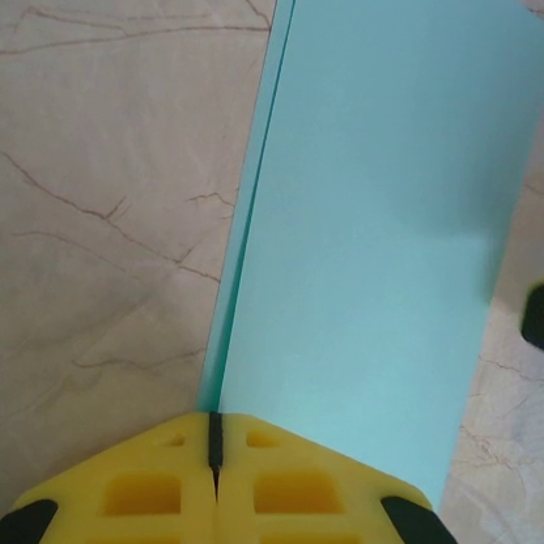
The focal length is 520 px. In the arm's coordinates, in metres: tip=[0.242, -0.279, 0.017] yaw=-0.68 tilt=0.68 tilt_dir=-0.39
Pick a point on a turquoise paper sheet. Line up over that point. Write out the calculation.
Turquoise paper sheet: pixel (400, 97)
Where the gripper would land: (208, 436)
Error right in the image ≈ 0.048 m
Error up in the image ≈ 0.060 m
Image right, in the arm's axes = (cos(yaw), sin(yaw)) = (cos(-0.68), sin(-0.68)) = (0.778, -0.629)
Image up, in the arm's axes = (-sin(yaw), cos(yaw)) = (0.629, 0.778)
Move = error right × image right + error up × image up = 0.048 × (0.778, -0.629) + 0.060 × (0.629, 0.778) = (0.075, 0.016) m
Goal = tip + move = (0.242, -0.279) + (0.075, 0.016) = (0.317, -0.263) m
Distance to move = √(0.075² + 0.016²) = 0.077 m
Lined up to begin with (within 0.02 m)? 0.077 ≥ 0.02, so no
